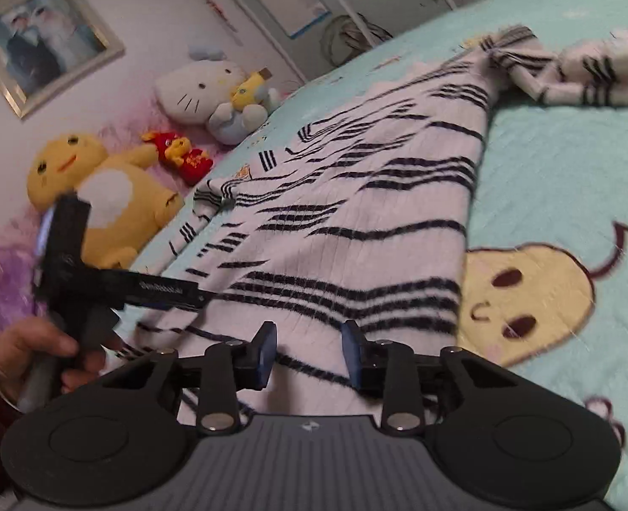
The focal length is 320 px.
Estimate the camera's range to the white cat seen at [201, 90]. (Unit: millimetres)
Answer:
1258
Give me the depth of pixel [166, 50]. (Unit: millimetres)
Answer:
1520
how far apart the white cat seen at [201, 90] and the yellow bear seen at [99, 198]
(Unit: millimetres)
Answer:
728
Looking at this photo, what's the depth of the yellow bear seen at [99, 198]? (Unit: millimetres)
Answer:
854
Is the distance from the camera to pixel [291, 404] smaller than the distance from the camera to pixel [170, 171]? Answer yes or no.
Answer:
yes
